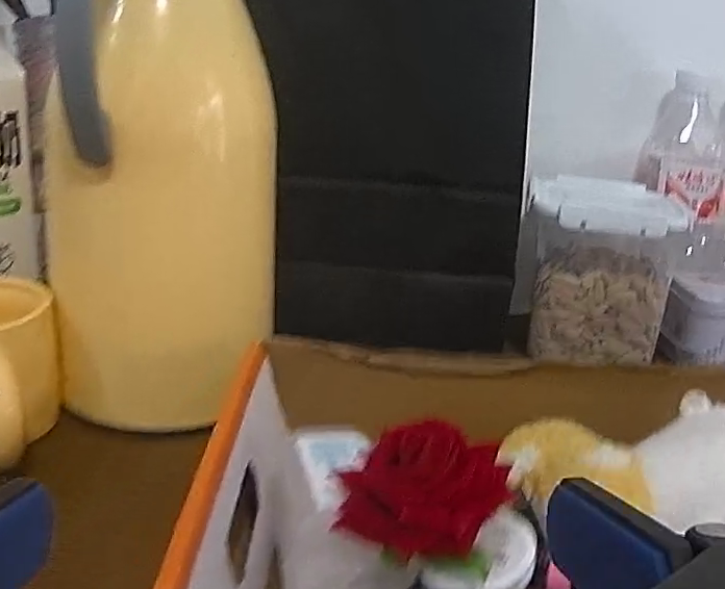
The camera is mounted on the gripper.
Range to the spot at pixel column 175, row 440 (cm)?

42.3 cm.

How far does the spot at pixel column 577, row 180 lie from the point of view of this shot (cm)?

61.2 cm.

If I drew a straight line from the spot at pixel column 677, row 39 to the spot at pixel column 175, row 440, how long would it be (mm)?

513 mm.

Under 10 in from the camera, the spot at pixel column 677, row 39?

No.

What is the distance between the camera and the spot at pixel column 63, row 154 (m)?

0.387 m.

